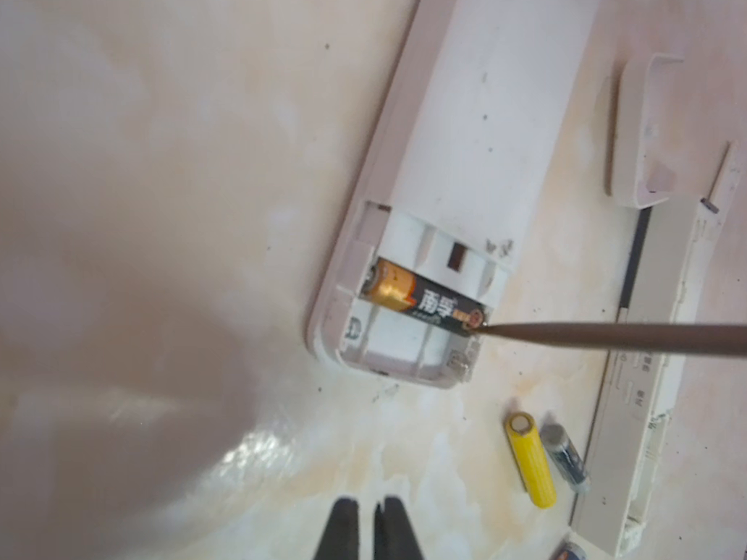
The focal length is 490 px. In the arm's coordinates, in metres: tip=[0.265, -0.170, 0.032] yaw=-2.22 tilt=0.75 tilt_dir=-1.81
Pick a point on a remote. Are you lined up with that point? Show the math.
Remote: at (501, 40)
Where the gripper would land, going straight down: (287, 464)
Error right in the image ≈ 0.050 m
Error up in the image ≈ 0.092 m
Image right, in the arm's axes = (cos(yaw), sin(yaw)) = (cos(-2.22), sin(-2.22)) = (-0.605, -0.797)
Image up, in the arm's axes = (-sin(yaw), cos(yaw)) = (0.797, -0.605)
Move = error right * image right + error up * image up = 0.050 * (-0.605, -0.797) + 0.092 * (0.797, -0.605) = (0.043, -0.096) m
Goal = tip + move = (0.265, -0.170) + (0.043, -0.096) = (0.308, -0.266) m
Length of the move = sqrt(0.043^2 + (-0.096)^2) = 0.105 m
Lined up (within 0.02 m)? 0.105 >= 0.02, so no
